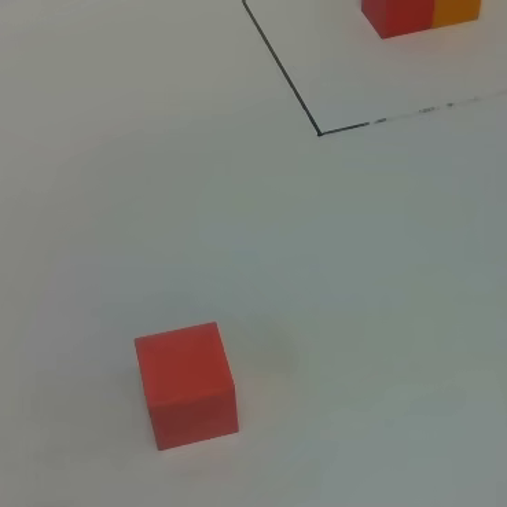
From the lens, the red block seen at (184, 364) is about 39 centimetres away.
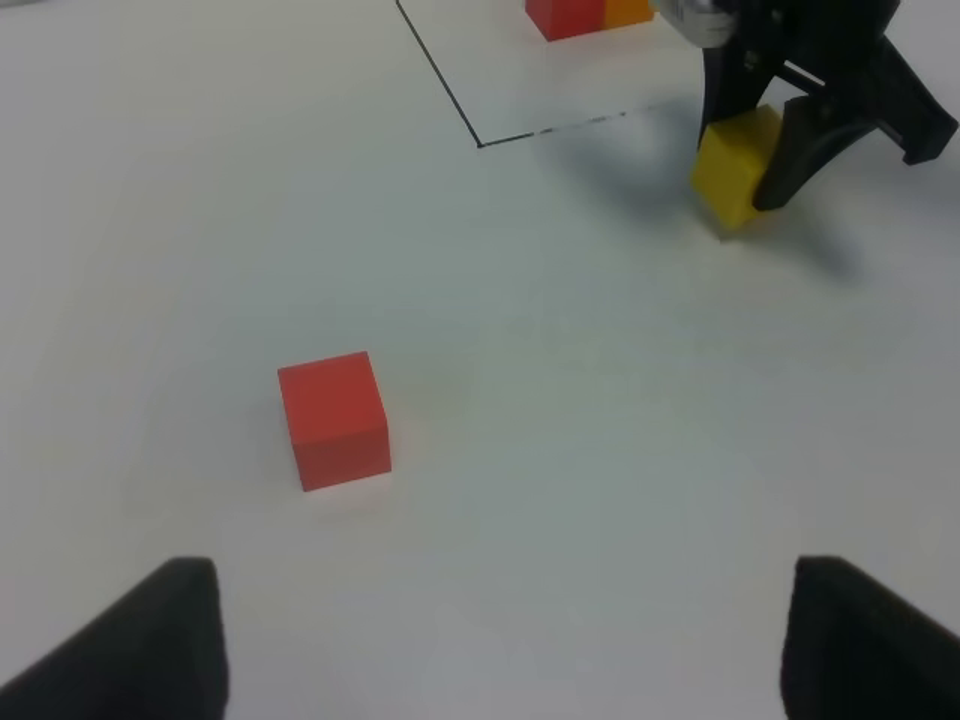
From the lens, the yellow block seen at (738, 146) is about 46 centimetres away.
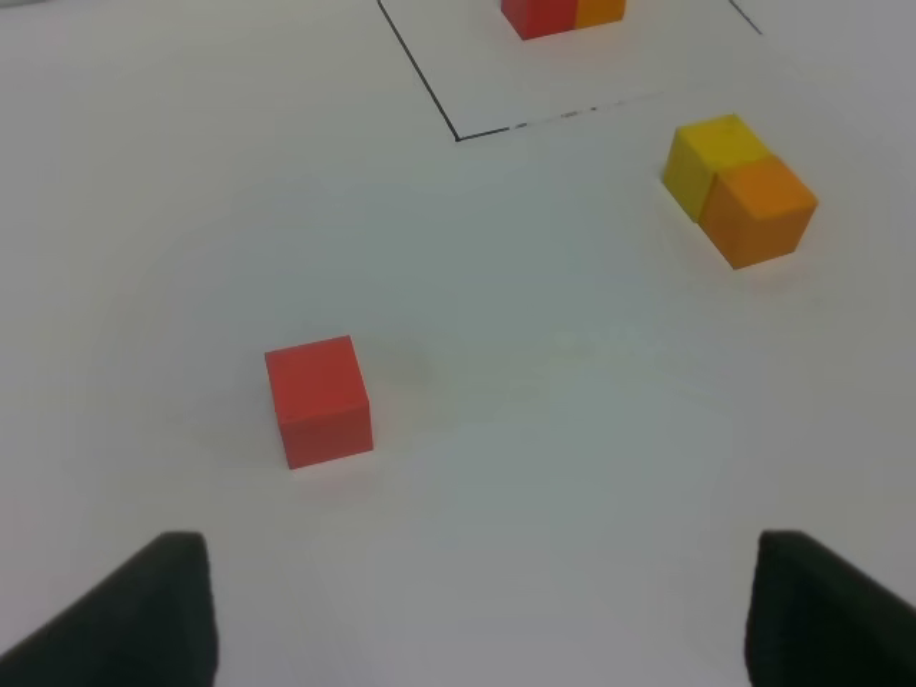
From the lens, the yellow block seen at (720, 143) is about 49 centimetres away.
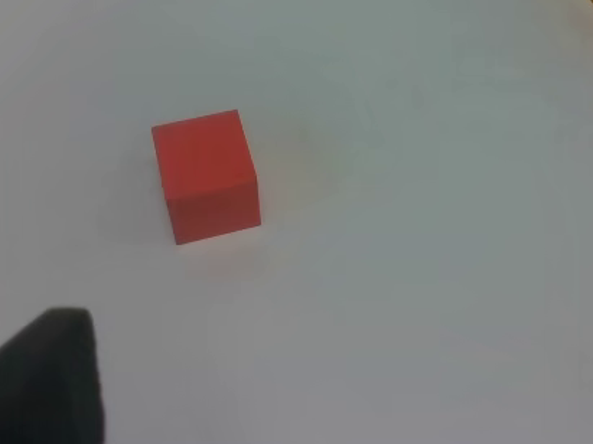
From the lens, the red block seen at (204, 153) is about 39 centimetres away.
